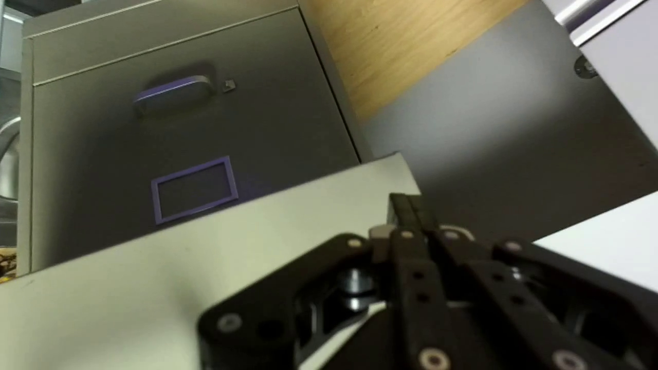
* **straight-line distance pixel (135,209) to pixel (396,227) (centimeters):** 37.0
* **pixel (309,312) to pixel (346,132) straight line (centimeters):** 33.2
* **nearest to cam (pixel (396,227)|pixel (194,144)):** pixel (396,227)
